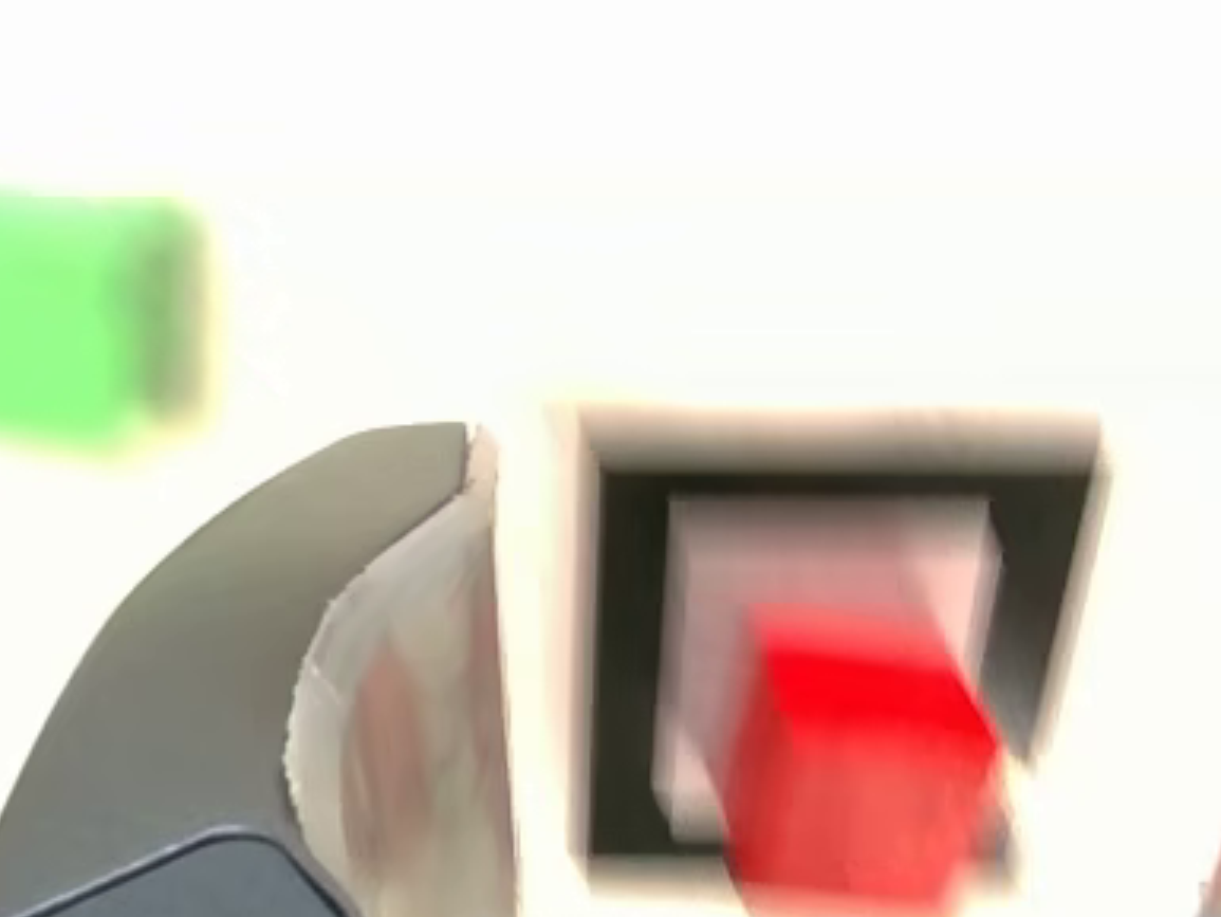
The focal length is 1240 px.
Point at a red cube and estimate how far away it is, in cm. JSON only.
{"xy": [845, 759], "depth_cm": 21.7}
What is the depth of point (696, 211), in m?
0.205
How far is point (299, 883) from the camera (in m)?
0.069
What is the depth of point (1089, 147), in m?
0.195
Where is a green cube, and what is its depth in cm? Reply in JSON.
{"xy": [39, 315], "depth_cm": 18.3}
